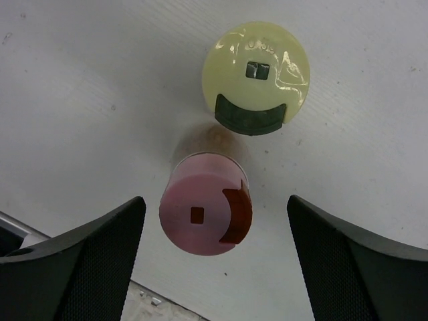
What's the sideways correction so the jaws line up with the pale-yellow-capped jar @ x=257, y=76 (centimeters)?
Right 1.7 centimetres.
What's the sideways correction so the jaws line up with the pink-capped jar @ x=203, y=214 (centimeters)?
Left 0.6 centimetres.
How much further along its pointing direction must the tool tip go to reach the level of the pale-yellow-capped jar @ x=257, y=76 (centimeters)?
1.4 centimetres.
